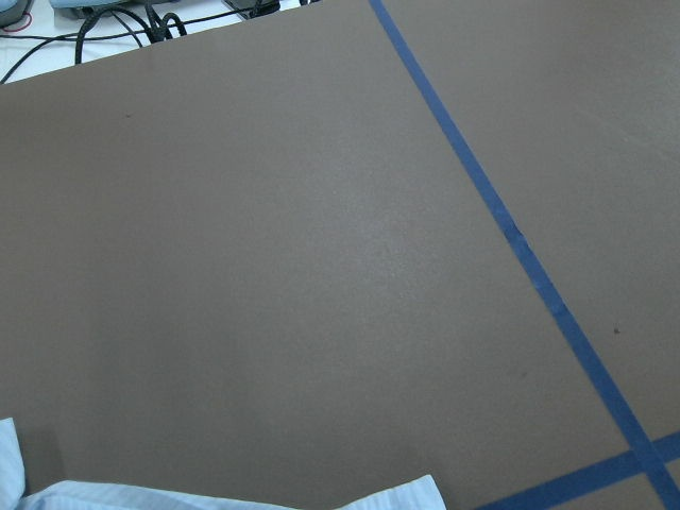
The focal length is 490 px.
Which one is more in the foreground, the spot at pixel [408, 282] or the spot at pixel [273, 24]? The spot at pixel [408, 282].
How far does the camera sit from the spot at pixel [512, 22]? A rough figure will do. 39 centimetres.
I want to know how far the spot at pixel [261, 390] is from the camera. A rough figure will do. 25 centimetres.
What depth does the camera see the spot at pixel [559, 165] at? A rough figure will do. 31 centimetres.
